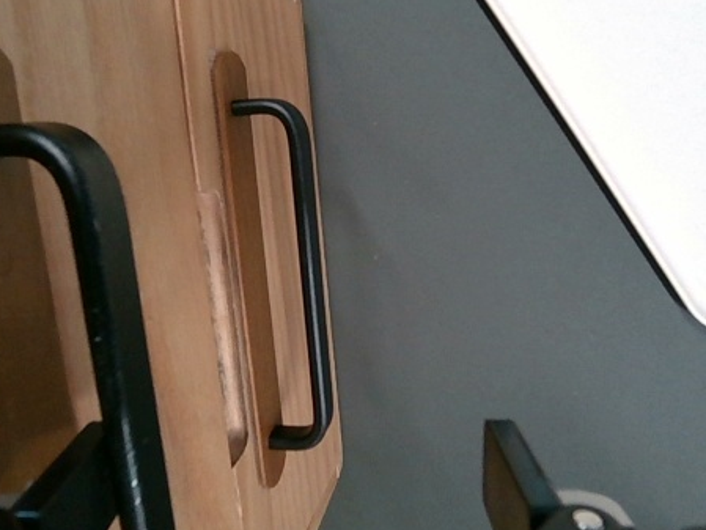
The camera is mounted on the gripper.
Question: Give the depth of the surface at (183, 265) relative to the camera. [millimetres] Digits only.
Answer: 216

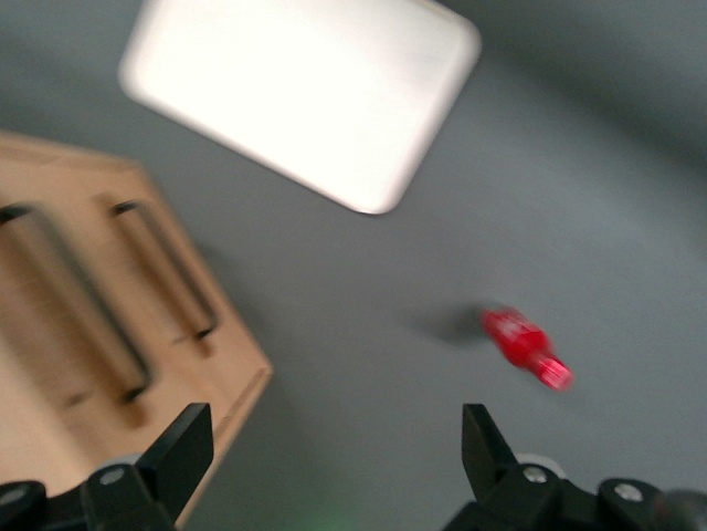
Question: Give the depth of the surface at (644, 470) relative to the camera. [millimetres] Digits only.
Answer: 609

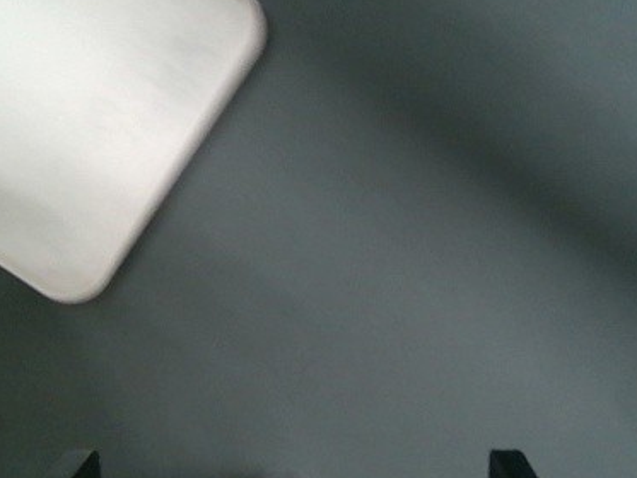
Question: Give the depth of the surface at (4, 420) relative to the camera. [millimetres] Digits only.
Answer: 513

